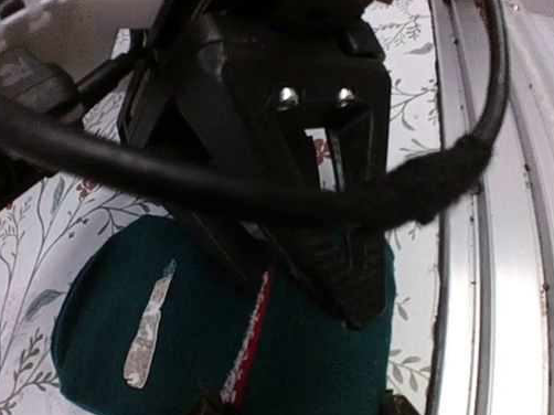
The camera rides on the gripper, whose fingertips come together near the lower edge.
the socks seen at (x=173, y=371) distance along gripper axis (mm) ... 24
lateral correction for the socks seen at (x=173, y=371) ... left
